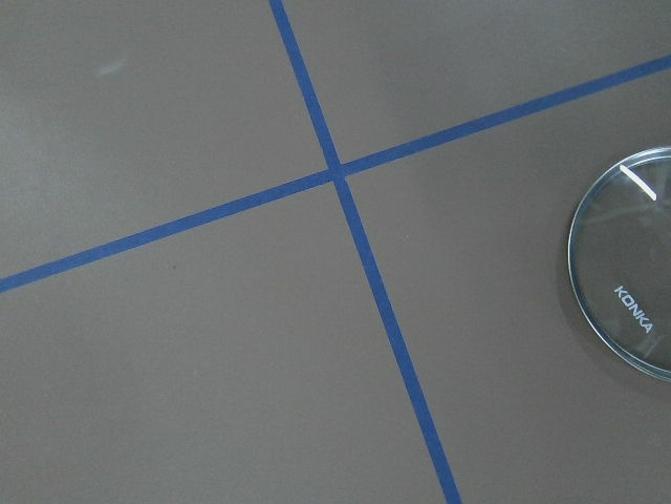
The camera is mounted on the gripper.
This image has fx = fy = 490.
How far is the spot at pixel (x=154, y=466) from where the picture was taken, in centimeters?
35 centimeters
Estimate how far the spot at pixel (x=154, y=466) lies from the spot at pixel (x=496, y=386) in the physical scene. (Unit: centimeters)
25 centimeters
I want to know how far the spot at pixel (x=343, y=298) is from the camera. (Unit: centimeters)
36 centimeters
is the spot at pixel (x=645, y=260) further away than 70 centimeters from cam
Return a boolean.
false
